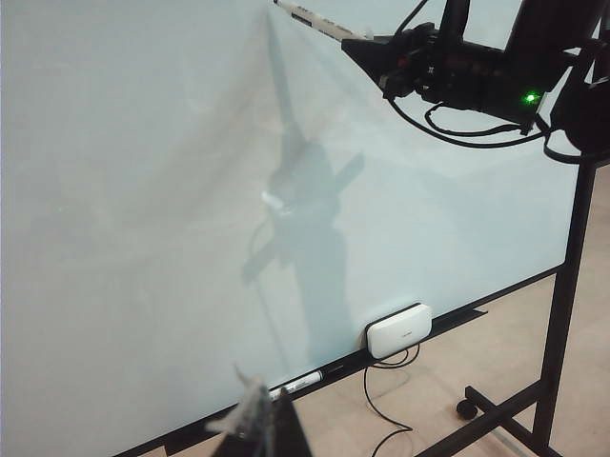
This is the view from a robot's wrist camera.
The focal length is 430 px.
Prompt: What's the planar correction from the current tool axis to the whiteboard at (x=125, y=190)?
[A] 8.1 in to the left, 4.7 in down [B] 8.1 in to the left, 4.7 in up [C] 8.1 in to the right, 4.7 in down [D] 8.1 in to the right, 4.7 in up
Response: A

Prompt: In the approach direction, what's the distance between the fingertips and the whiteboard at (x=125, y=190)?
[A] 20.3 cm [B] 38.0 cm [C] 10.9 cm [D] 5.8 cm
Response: B

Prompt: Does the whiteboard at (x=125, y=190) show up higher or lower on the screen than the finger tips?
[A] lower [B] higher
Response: B

